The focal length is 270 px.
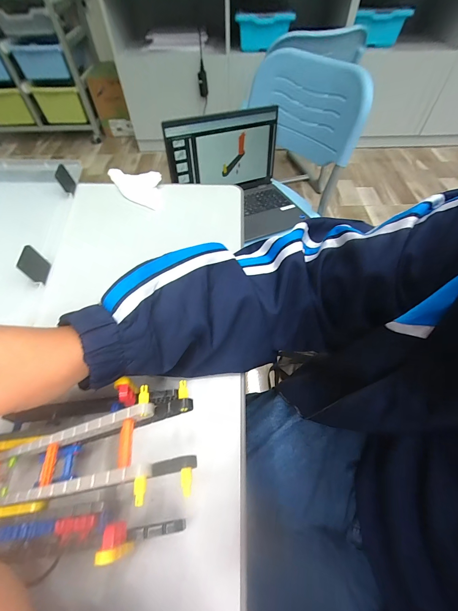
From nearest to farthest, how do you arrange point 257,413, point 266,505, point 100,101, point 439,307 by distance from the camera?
1. point 439,307
2. point 266,505
3. point 257,413
4. point 100,101

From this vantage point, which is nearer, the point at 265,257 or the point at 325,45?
the point at 265,257

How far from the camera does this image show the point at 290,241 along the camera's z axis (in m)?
0.264

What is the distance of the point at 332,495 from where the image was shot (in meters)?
0.331

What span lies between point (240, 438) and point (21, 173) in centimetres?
57.5

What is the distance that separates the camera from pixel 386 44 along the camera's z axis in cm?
139.4

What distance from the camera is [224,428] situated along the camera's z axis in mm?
260

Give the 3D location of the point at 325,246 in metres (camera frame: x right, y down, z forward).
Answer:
(0.096, -0.059, 0.273)

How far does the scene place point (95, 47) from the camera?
1763 millimetres

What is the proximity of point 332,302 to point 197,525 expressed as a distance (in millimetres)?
222

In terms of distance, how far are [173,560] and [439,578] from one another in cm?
20.6

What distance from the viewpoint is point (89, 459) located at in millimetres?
217

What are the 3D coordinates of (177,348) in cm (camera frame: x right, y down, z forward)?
(-4.4, 3.7, 23.4)

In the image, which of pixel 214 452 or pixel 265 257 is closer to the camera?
pixel 214 452

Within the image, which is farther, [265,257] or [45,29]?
[45,29]

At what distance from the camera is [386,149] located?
5.649 ft

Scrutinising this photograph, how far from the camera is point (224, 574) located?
0.196m

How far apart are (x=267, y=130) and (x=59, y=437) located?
0.929 metres

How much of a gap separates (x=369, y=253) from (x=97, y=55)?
7.833ft

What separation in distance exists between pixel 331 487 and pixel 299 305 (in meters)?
0.238

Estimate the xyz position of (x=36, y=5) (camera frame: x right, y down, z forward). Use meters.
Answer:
(-0.940, -1.463, 1.333)

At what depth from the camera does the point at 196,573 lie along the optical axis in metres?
0.196

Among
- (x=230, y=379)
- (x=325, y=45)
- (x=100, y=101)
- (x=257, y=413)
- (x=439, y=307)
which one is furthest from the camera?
(x=100, y=101)
